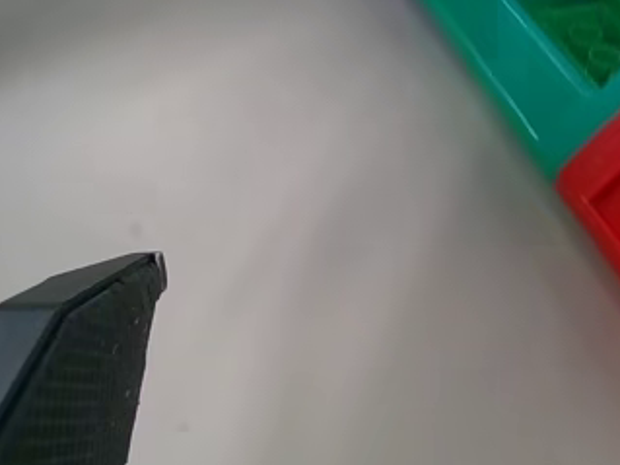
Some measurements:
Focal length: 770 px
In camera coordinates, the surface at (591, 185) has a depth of 22.3 cm.
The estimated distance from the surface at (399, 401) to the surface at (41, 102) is 18.6 cm.
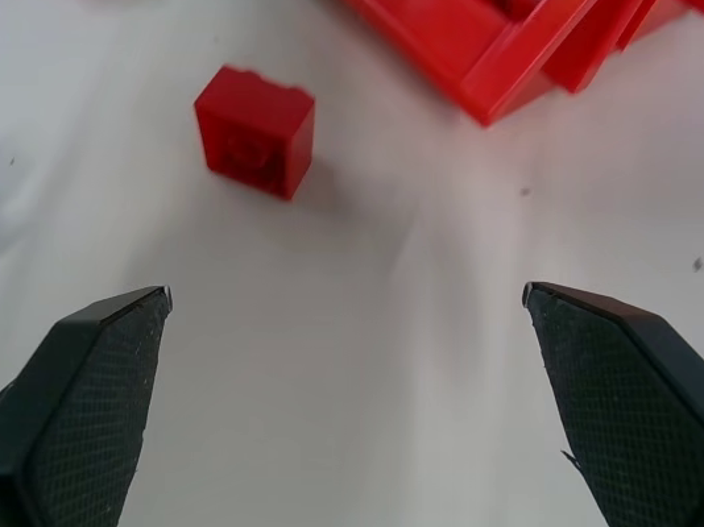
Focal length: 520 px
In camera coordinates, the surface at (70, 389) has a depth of 6.2 cm.
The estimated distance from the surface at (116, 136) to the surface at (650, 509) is 19.2 cm.
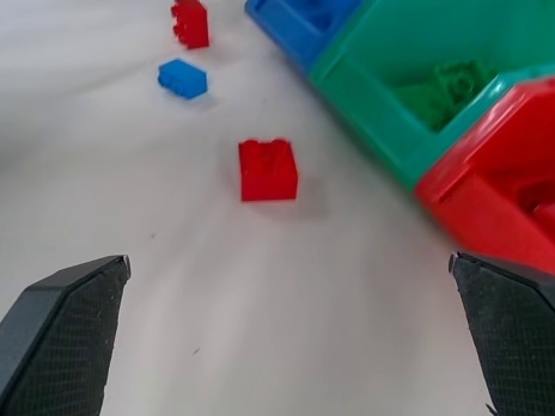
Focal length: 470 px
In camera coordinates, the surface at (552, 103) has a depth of 22.4 cm.
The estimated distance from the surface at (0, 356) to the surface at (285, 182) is 21.1 cm.
